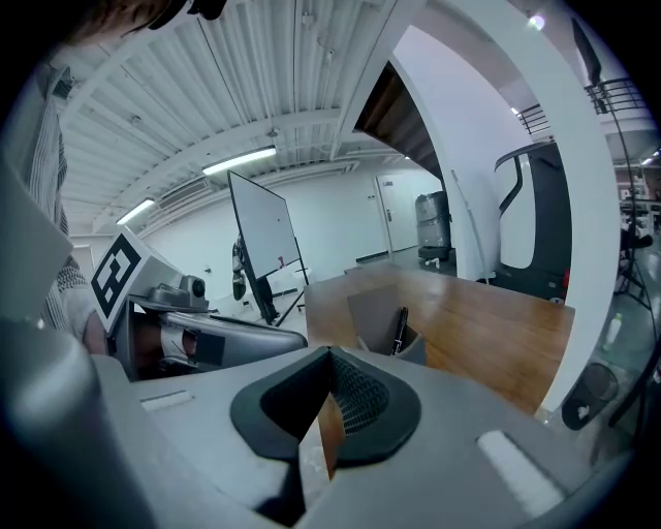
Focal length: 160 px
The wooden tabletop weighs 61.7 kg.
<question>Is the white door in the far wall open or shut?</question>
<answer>The white door is shut.</answer>
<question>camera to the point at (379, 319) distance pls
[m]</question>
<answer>Approximately 0.22 m.</answer>
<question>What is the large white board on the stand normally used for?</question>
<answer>Writing and drawing on</answer>
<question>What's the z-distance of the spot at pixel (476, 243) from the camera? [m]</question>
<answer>Maybe 0.91 m.</answer>
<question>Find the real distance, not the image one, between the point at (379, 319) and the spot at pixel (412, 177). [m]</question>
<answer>My estimate is 4.75 m.</answer>
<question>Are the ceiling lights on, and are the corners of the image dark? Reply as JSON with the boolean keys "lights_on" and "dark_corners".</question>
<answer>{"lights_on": true, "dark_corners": true}</answer>
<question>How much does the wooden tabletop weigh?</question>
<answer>The wooden tabletop weighs 61.7 kg.</answer>
